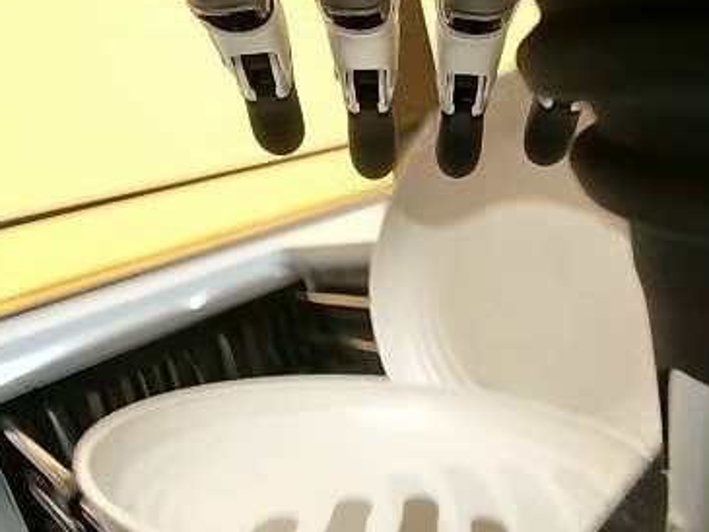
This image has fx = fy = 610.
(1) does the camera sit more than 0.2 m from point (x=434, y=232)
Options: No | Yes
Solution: Yes
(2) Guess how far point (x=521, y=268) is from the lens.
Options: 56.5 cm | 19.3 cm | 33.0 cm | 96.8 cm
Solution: 33.0 cm
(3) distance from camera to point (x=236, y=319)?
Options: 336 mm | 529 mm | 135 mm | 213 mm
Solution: 529 mm
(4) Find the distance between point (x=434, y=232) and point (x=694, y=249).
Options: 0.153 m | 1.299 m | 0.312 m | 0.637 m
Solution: 0.312 m
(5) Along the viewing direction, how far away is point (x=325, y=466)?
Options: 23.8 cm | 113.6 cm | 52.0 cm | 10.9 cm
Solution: 23.8 cm
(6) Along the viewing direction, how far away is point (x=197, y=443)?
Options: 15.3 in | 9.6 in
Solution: 9.6 in
